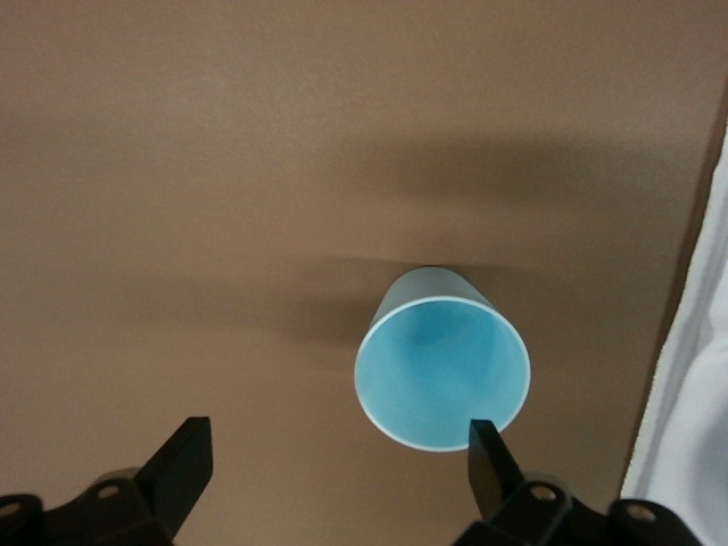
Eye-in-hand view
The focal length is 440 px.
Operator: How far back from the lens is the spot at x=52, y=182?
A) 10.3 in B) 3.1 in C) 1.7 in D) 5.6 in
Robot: A)
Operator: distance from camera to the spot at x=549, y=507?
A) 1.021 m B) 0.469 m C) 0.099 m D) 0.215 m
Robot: C)
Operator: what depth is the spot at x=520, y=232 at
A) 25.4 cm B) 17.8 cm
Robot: A)
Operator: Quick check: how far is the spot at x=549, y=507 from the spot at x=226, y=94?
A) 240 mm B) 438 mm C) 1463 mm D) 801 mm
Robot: A)
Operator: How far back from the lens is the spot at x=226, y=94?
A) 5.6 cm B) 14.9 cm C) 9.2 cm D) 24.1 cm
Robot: D)
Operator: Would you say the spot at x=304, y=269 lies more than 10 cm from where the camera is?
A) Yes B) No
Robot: A)
